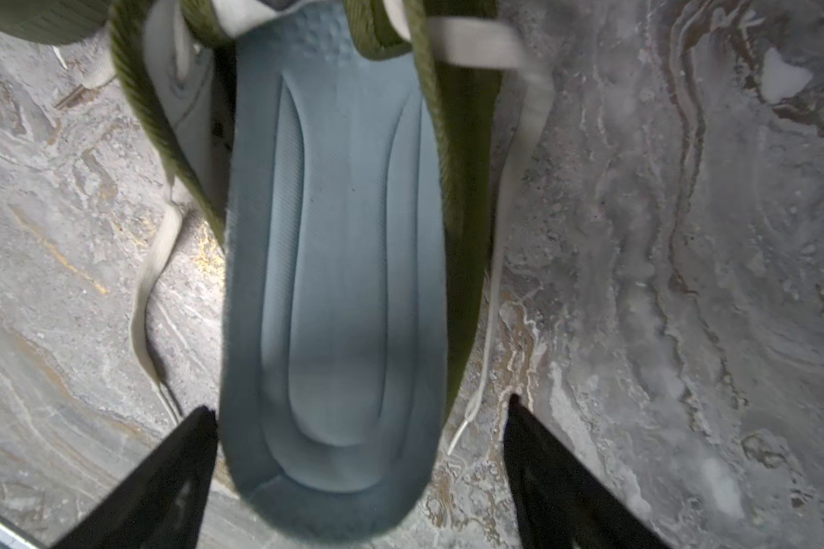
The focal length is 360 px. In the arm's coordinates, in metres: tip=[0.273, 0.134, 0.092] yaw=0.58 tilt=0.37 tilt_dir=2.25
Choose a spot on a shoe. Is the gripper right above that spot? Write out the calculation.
Shoe: pixel (368, 86)
Going straight down, the gripper lands at: (370, 315)
Error right in the image ≈ 0.000 m
Error up in the image ≈ 0.089 m
Image right, in the arm's axes = (cos(yaw), sin(yaw)) = (cos(0.58), sin(0.58)) = (0.836, 0.548)
Image up, in the arm's axes = (-sin(yaw), cos(yaw)) = (-0.548, 0.836)
Move = error right × image right + error up × image up = 0.000 × (0.836, 0.548) + 0.089 × (-0.548, 0.836) = (-0.049, 0.074) m
Target = tip + move = (0.273, 0.134) + (-0.049, 0.074) = (0.224, 0.208) m
Distance to move = √((-0.049)² + 0.074²) = 0.089 m
Lined up (within 0.02 m)? 0.089 ≥ 0.02, so no
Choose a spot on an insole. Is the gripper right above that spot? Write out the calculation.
Insole: pixel (300, 294)
Going straight down, the gripper lands at: (370, 315)
Error right in the image ≈ -0.020 m
Error up in the image ≈ 0.030 m
Image right, in the arm's axes = (cos(yaw), sin(yaw)) = (cos(0.58), sin(0.58)) = (0.836, 0.548)
Image up, in the arm's axes = (-sin(yaw), cos(yaw)) = (-0.548, 0.836)
Move = error right × image right + error up × image up = -0.020 × (0.836, 0.548) + 0.030 × (-0.548, 0.836) = (-0.033, 0.014) m
Target = tip + move = (0.273, 0.134) + (-0.033, 0.014) = (0.240, 0.148) m
Distance to move = √((-0.033)² + 0.014²) = 0.036 m
Lined up (within 0.02 m)? 0.036 ≥ 0.02, so no
